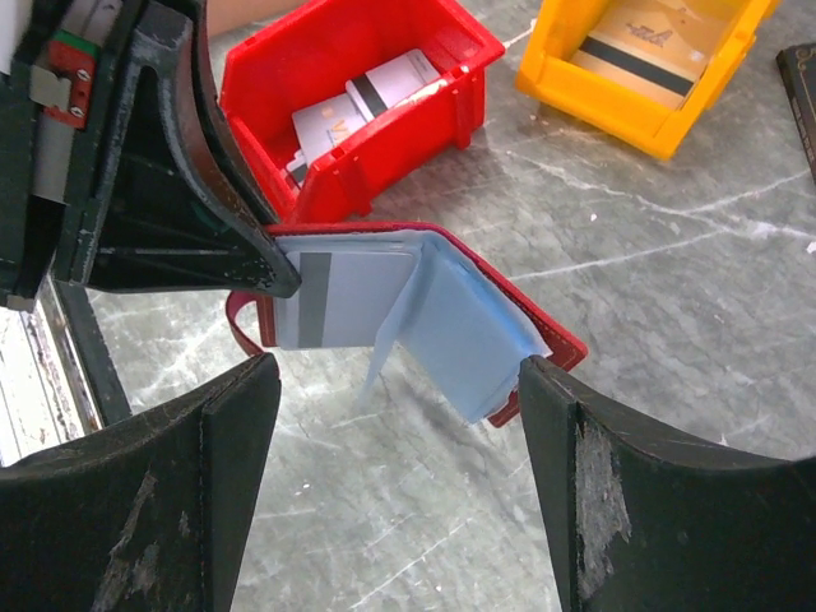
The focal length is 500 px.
Prompt: what's the forward distance to the red bin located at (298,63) from the fingertips along the gripper's axis
Response: Approximately 27.9 centimeters

Prompt: does the gripper need to shift right to line up with the red bin
Response: No

